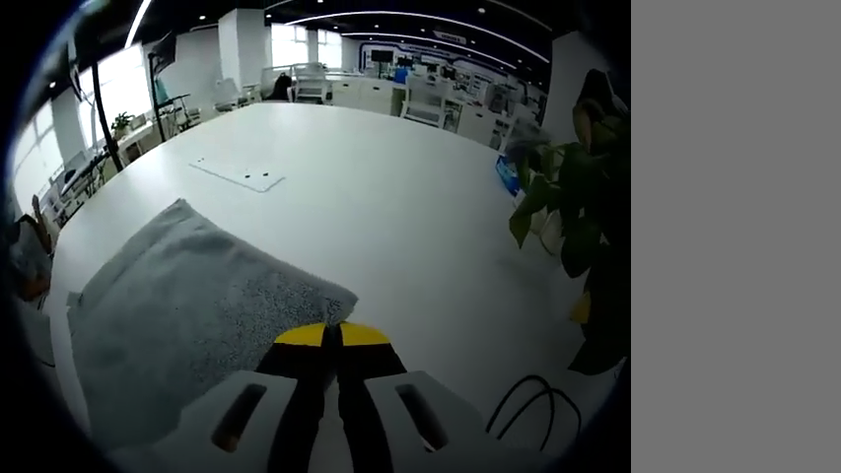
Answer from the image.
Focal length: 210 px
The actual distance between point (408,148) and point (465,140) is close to 12.1 inches.
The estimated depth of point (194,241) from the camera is 8.8 inches.
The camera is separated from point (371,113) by 26.9 inches.
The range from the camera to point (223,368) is 4.8 inches.
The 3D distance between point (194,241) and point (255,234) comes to 3.2 inches.
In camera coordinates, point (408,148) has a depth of 17.1 inches.
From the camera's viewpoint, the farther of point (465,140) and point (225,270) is point (465,140).
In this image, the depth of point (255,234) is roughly 9.6 inches.
